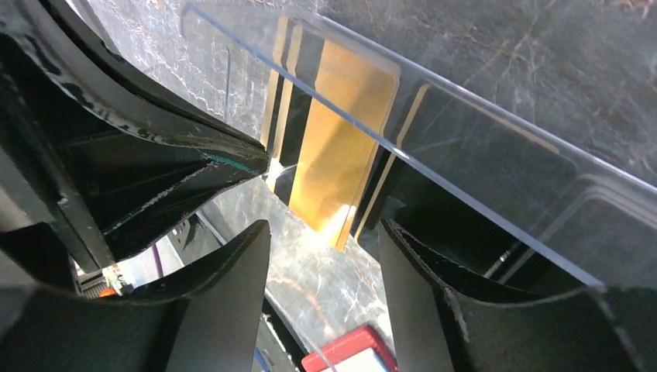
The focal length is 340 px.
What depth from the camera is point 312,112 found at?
0.158 meters

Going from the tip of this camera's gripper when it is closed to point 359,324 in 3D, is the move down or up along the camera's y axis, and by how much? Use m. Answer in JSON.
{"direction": "down", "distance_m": 0.068}

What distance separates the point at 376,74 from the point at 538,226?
83 millimetres

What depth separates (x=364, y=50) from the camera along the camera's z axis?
14.2 cm

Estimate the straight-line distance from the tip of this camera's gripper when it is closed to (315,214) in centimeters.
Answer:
2.1

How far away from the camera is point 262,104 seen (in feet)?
0.675

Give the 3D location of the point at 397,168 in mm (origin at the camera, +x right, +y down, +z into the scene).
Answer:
(30, -8, 141)

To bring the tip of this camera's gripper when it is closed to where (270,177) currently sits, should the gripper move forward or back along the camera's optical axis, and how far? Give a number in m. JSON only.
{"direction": "forward", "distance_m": 0.036}

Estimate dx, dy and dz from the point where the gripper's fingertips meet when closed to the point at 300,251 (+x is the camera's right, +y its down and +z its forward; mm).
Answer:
(-16, 26, 77)

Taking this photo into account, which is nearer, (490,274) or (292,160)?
(490,274)

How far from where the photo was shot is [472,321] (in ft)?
0.168

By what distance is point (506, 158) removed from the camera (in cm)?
11.4

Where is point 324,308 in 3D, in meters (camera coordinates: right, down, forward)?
(-0.002, 0.083, 0.230)

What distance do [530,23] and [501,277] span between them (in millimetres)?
87

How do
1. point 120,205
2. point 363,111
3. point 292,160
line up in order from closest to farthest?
point 120,205
point 363,111
point 292,160

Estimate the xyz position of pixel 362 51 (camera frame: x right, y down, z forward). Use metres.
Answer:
(0.015, -0.058, 0.142)

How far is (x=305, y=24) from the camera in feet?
0.528

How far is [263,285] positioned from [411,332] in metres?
0.059

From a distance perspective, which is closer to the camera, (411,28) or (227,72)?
(411,28)

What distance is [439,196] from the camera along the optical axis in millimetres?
132

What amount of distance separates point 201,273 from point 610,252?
119 mm

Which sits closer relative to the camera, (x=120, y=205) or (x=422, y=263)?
(x=422, y=263)

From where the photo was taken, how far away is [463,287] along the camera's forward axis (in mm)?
74

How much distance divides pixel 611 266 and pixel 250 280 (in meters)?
0.111

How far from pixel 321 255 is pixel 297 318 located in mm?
79

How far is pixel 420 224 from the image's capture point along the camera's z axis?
14.3 centimetres

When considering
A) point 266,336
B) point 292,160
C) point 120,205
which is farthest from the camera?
point 266,336
